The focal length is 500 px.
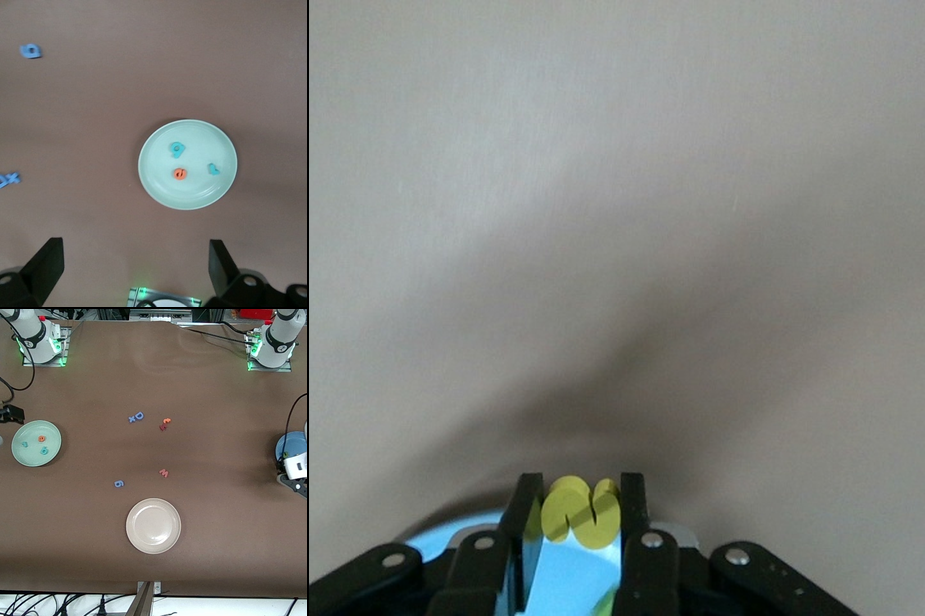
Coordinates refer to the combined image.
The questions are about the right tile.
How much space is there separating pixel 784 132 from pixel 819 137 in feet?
0.052

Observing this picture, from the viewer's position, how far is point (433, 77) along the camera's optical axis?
196 millimetres

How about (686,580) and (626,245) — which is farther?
(626,245)

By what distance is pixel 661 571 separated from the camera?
10.3cm

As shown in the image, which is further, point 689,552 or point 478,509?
point 478,509

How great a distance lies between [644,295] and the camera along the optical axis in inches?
8.72

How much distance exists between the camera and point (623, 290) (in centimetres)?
22.0

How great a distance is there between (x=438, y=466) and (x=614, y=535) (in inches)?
4.49

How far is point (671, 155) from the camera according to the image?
0.212 meters

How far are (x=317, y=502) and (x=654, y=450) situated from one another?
0.157 metres

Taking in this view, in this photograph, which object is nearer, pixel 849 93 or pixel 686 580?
pixel 686 580

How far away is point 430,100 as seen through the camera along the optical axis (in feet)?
0.649

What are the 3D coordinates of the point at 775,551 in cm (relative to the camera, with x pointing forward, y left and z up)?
(25.3, -8.1, -12.5)

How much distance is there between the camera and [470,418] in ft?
0.733

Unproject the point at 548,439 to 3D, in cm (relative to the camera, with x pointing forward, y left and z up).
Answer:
(22.9, 3.2, -6.1)

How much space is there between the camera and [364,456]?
0.726ft

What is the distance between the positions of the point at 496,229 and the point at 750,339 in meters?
0.124

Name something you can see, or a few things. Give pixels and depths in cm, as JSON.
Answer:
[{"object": "yellow letter", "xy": [579, 516], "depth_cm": 14.4}, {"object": "blue plate", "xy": [562, 584], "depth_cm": 23.8}]
